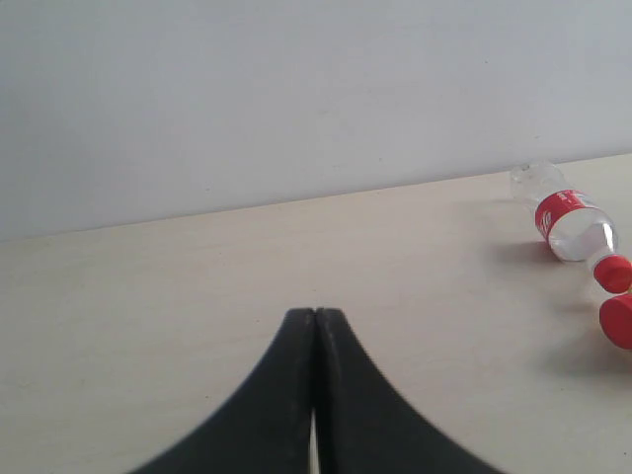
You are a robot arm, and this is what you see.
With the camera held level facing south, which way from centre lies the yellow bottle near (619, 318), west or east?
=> West
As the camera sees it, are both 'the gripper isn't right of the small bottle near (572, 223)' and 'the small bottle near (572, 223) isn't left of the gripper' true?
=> Yes
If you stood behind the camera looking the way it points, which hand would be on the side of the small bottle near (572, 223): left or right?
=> Right
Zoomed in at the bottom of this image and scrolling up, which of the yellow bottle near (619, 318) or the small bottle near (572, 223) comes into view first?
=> The yellow bottle
